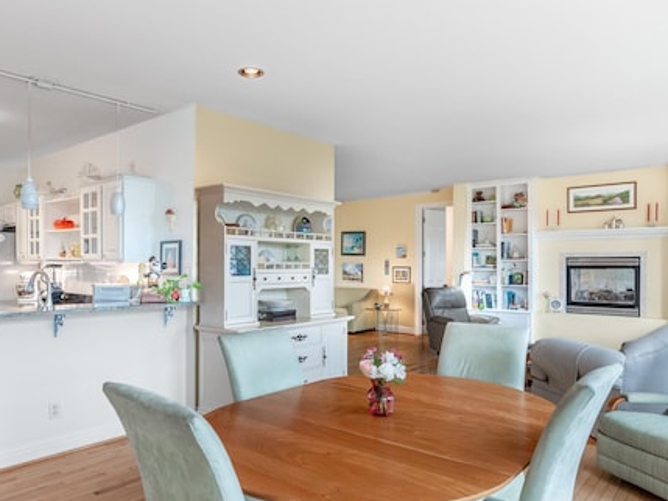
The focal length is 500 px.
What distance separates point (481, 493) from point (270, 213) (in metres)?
3.57

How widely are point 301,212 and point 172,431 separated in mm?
3818

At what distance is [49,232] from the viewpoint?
17.3 feet

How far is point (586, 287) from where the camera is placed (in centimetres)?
744

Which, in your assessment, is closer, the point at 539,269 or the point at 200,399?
the point at 200,399

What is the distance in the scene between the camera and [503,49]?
3.10 metres

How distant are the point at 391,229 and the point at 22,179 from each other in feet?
20.1

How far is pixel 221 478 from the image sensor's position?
1.09 metres

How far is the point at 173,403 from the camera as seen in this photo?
112 cm

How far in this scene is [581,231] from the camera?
7.42 m

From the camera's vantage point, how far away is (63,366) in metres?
3.37

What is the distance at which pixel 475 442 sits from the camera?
67.4 inches

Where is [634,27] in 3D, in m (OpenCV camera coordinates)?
(1.59, -1.19, 2.87)

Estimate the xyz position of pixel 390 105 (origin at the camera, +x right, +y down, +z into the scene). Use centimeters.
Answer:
(43, -116, 412)

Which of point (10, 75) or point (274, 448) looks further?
point (10, 75)

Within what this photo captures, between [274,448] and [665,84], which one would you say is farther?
[665,84]

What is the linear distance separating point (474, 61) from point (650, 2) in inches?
36.9

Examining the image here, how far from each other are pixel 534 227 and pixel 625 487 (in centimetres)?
508

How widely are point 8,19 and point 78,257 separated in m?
2.74

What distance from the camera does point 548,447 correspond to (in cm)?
142

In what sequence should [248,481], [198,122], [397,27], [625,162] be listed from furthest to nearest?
[625,162]
[198,122]
[397,27]
[248,481]

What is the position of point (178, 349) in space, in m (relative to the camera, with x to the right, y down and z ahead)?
(-1.30, 0.82, 4.03)

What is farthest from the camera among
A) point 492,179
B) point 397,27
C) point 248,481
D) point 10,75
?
point 492,179
